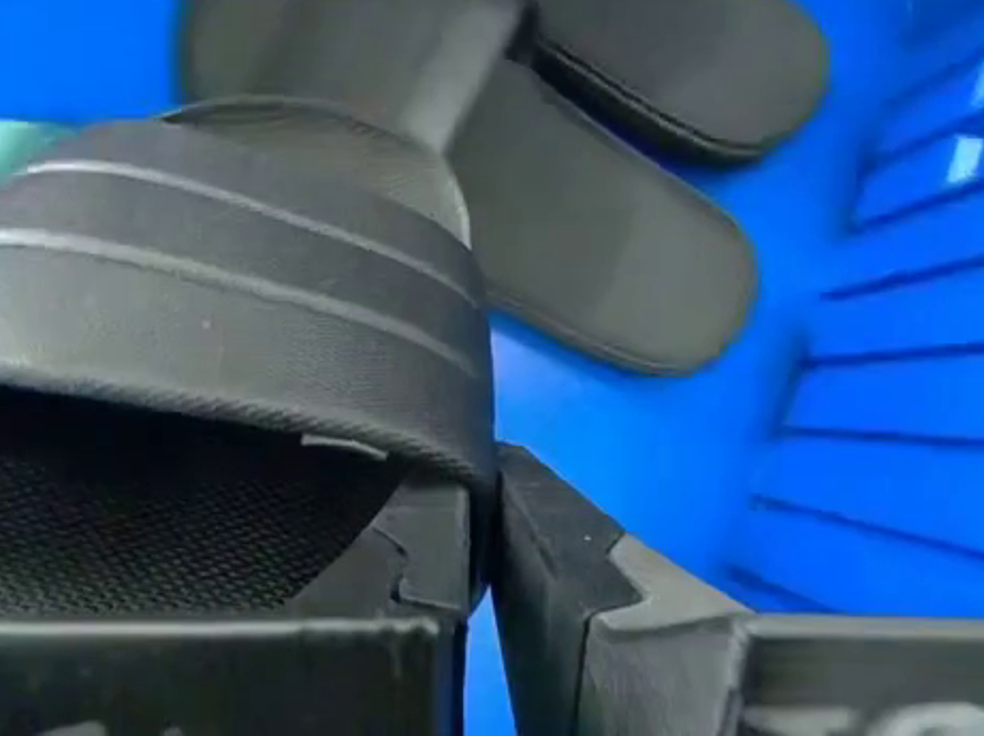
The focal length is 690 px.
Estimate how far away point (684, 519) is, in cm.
29.5
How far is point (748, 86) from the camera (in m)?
0.275
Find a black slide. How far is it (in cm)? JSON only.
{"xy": [684, 50], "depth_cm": 27.4}
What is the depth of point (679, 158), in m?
0.298
